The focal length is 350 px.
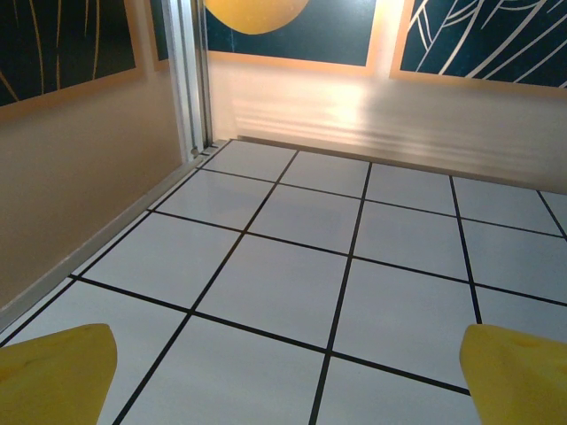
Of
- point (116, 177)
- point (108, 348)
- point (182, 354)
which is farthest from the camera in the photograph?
point (116, 177)

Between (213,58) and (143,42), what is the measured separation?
10.1 cm

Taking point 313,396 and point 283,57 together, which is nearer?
point 313,396

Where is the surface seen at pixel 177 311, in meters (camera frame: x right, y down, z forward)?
(-0.075, 0.069, 0.251)

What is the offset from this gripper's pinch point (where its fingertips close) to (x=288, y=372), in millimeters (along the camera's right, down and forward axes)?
(3, 63, 121)

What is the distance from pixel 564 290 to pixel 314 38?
1.224 ft

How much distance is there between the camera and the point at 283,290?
27.2 centimetres

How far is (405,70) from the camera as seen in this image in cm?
42.4

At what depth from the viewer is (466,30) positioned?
15.21 inches

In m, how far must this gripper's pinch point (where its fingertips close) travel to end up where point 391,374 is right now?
0.154

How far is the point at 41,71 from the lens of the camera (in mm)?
301

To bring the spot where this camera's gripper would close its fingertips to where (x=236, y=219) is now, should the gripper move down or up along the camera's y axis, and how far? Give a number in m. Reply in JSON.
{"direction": "up", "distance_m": 0.030}

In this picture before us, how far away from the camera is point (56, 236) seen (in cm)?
32.7

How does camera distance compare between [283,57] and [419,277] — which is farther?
[283,57]

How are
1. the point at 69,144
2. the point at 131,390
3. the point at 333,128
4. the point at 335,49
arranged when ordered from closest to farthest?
the point at 131,390
the point at 69,144
the point at 335,49
the point at 333,128

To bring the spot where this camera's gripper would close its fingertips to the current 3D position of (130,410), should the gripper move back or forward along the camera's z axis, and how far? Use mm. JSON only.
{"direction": "forward", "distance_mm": 99}

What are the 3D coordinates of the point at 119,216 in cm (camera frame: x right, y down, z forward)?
(-17.1, 0.2, 36.6)

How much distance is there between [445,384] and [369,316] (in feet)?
0.206

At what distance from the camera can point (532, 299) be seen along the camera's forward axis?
0.896 ft

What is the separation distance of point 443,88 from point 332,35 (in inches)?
5.89

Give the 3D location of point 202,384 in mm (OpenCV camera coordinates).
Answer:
(-47, 101, 206)

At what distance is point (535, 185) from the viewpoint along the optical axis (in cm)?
44.0

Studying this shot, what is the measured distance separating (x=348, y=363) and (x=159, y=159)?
1.204ft

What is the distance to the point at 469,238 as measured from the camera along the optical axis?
1.105ft

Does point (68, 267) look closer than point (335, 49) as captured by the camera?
Yes

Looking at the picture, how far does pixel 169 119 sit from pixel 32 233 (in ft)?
0.790

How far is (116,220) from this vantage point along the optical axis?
362mm
